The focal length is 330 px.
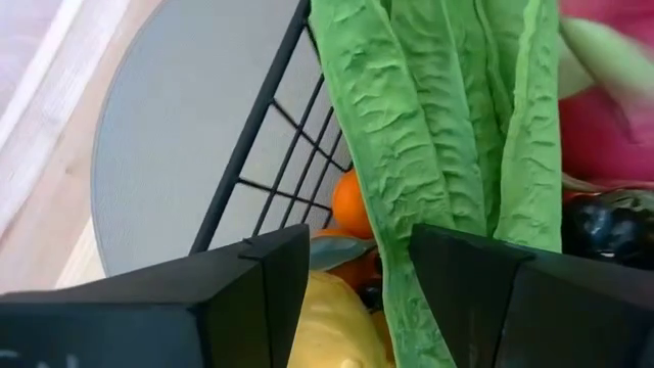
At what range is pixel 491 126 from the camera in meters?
0.127

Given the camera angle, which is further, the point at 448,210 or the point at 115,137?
the point at 115,137

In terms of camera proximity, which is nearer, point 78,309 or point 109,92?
point 78,309

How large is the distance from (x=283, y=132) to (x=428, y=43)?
14.7 cm

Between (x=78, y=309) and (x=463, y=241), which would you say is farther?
(x=463, y=241)

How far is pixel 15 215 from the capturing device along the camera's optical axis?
24.7 cm

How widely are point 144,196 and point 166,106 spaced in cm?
6.9

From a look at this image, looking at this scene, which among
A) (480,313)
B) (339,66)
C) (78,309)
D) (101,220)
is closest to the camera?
(78,309)

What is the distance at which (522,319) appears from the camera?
0.209ft

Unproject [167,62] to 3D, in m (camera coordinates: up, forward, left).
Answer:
(0.095, 0.251, 0.125)

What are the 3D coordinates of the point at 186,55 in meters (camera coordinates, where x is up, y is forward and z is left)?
(0.101, 0.251, 0.110)

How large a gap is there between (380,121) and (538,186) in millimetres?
59

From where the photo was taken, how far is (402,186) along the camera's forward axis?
0.111m

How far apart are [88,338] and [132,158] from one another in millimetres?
243

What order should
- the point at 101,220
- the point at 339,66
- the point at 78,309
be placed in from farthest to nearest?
the point at 101,220 → the point at 339,66 → the point at 78,309

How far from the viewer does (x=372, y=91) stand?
0.104m

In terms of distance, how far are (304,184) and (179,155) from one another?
0.096 metres

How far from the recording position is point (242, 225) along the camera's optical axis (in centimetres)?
23.9

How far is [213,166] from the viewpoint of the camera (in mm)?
244

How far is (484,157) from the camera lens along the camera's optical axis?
0.125 m

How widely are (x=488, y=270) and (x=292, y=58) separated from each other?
217mm

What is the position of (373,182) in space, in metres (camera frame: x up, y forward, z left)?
(0.002, 0.111, -0.015)

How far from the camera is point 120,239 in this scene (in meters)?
0.243
